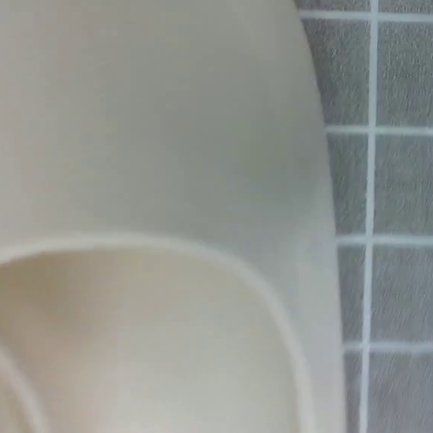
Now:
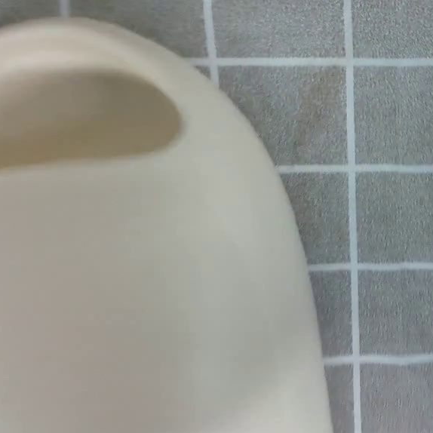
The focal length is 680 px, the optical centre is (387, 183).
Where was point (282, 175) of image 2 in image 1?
[301, 18]
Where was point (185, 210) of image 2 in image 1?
[201, 5]
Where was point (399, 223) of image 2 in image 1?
[422, 82]
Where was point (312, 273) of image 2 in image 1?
[328, 134]
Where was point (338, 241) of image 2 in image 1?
[356, 100]
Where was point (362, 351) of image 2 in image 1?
[376, 230]
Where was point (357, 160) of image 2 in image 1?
[380, 8]
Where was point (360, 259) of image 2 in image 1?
[379, 122]
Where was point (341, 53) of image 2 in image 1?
out of view
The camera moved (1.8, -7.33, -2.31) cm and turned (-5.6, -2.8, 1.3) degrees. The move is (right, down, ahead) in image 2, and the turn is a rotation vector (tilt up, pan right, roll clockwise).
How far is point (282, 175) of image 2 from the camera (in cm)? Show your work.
In image 1: (301, 18)
Lens distortion: small
Corrected for the turn = (301, 18) rotated by (5.6, 2.8, -1.3) degrees = (328, -52)
Parallax in y = -52 − 175 = -227 px
Pixels from centre = -52 − 183 = -235 px
Depth = (focal length × move down − pixels from centre × move ahead) ÷ parallax = (680 × (-7.33) − (-235) × (-2.31)) ÷ (-227) = (-4984.4 − 542.85) ÷ (-227) = -5527.25 ÷ (-227) = 24.3 cm
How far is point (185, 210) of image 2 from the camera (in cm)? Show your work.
In image 1: (201, 5)
Lens distortion: small
Corrected for the turn = (201, 5) rotated by (5.6, 2.8, -1.3) degrees = (226, -61)
Parallax in y = -61 − 210 = -271 px
Pixels from centre = -61 − 183 = -244 px
Depth = (focal length × move down − pixels from centre × move ahead) ÷ parallax = (680 × (-7.33) − (-244) × (-2.31)) ÷ (-271) = (-4984.4 − 563.64) ÷ (-271) = -5548.04 ÷ (-271) = 20.5 cm
